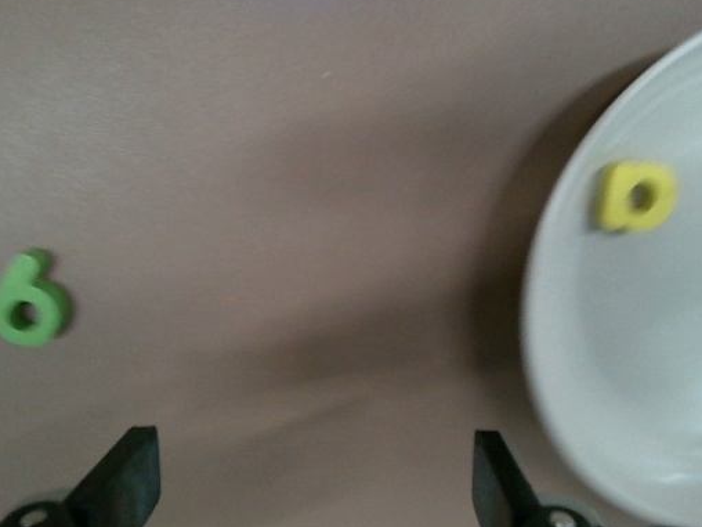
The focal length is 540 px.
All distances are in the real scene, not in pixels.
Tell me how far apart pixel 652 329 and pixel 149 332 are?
195 millimetres

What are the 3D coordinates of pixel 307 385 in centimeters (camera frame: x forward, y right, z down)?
(21.3, -1.7, 4.8)

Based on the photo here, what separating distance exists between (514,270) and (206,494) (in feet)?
0.507

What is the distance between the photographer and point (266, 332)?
0.207m

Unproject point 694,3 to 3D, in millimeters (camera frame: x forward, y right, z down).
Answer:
(183, 121, -92)

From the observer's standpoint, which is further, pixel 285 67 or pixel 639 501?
pixel 639 501

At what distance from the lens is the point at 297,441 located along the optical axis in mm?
219

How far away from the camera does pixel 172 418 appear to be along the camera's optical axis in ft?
0.701

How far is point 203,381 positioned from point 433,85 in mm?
141

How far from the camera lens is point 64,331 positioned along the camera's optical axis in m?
0.203

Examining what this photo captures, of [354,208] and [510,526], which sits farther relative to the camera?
[354,208]

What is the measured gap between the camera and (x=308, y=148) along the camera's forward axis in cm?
19.0

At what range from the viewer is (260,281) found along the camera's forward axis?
0.660ft

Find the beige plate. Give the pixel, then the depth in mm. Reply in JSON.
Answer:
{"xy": [684, 466], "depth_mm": 217}

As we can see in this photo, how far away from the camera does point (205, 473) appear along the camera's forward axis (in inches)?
8.68

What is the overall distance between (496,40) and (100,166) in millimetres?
146

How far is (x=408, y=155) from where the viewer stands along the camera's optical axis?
192mm

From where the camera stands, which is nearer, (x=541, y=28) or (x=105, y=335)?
(x=541, y=28)
